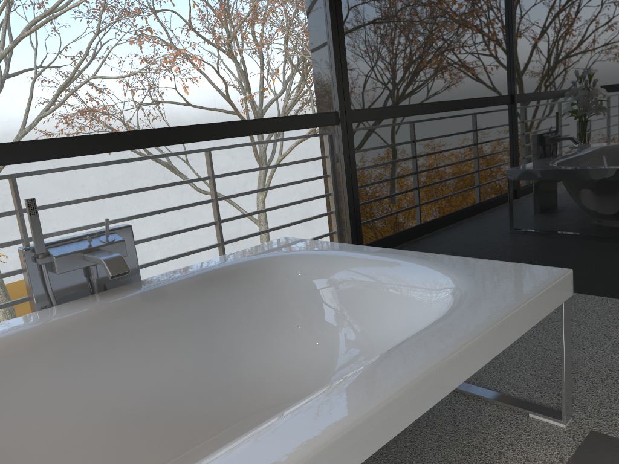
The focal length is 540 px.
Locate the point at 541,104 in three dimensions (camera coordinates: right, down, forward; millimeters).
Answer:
(1189, -625, 2748)

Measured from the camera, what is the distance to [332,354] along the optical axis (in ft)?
6.72

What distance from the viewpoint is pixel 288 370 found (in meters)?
2.06

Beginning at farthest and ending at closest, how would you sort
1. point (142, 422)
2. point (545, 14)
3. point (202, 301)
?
1. point (545, 14)
2. point (202, 301)
3. point (142, 422)

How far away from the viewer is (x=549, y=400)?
1854mm

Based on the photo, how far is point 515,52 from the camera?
2.78 meters

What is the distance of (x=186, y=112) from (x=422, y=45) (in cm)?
219

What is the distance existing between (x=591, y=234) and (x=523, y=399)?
1.21m

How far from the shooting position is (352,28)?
3.49 m

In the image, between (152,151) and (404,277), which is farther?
(152,151)

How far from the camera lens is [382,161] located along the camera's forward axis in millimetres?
3544

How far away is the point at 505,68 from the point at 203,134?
1.65 m

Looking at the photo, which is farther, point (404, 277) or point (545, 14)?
point (545, 14)

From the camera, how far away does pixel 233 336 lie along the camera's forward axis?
6.78 ft

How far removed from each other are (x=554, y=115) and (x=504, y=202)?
0.53m

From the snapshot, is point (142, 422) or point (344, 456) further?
point (142, 422)

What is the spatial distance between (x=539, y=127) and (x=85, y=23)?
3.30 metres

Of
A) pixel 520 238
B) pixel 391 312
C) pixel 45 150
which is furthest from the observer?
pixel 520 238

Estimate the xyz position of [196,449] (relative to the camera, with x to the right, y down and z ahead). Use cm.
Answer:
(-37, 73, 175)

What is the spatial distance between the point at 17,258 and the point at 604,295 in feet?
11.9

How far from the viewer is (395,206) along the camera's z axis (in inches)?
140

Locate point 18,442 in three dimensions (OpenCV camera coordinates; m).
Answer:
(-0.83, 0.62, 1.54)

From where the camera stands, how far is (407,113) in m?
3.33
